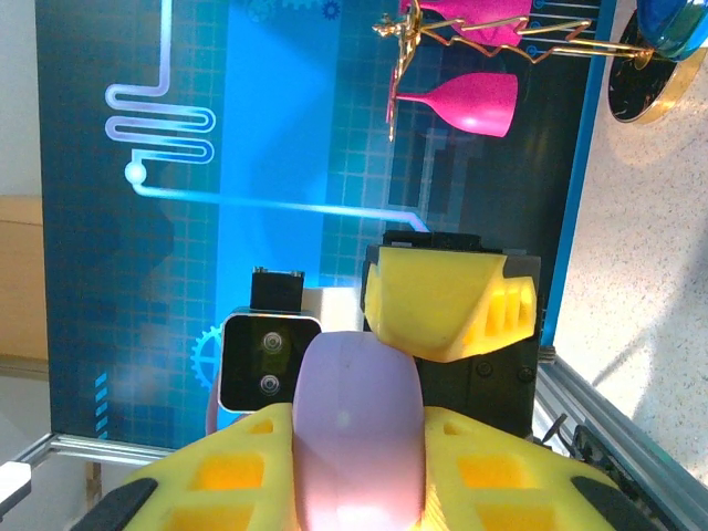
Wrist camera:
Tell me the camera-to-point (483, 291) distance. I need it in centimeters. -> 10.4 centimetres or so.
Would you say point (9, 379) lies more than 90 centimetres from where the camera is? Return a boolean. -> true
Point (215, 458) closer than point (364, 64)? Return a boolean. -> true
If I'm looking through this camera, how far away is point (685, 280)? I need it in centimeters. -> I'd estimate 42.0 centimetres.
